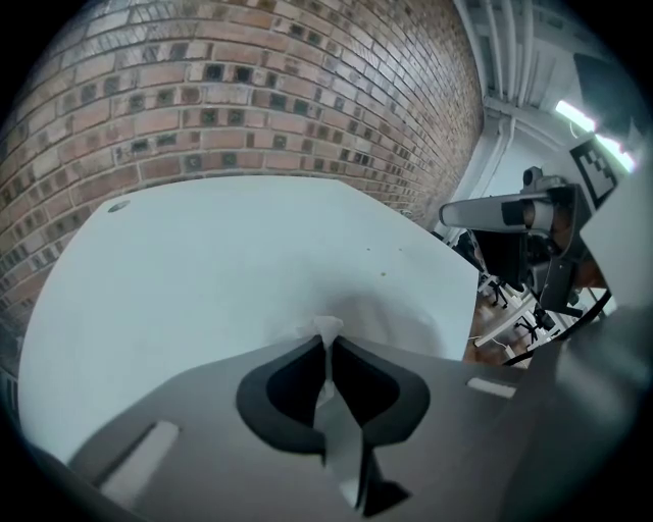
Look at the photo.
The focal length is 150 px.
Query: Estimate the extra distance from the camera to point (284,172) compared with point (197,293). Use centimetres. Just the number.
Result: 36.5
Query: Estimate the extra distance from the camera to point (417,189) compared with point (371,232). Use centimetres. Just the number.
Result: 87.7
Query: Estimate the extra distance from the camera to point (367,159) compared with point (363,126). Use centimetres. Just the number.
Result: 13.5
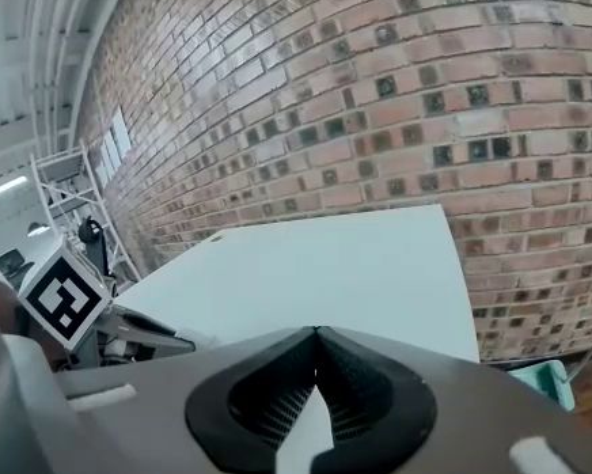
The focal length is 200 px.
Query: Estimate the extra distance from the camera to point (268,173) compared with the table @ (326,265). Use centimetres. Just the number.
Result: 28.4
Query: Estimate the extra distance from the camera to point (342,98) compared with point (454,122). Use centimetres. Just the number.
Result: 9.6
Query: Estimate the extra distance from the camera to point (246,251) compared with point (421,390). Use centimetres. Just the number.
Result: 48.3
